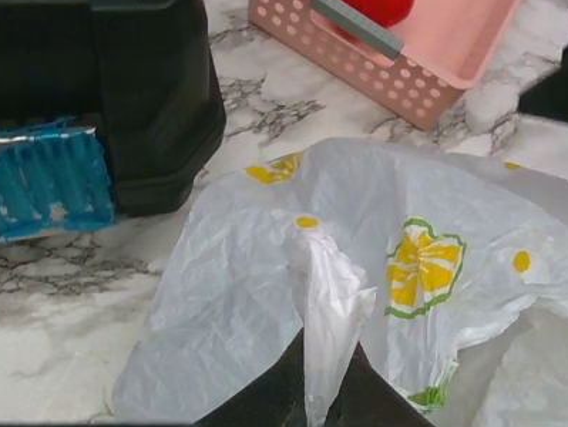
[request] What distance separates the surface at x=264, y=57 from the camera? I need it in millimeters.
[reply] Roughly 510 millimeters
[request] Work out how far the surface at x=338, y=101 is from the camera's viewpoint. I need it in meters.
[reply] Roughly 0.505 meters
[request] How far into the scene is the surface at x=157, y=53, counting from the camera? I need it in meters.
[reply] Roughly 0.265 meters
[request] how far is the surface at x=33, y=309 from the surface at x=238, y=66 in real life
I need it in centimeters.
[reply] Roughly 25.6 centimeters
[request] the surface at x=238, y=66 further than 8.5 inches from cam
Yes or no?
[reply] Yes
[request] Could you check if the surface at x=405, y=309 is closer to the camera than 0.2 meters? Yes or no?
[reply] No
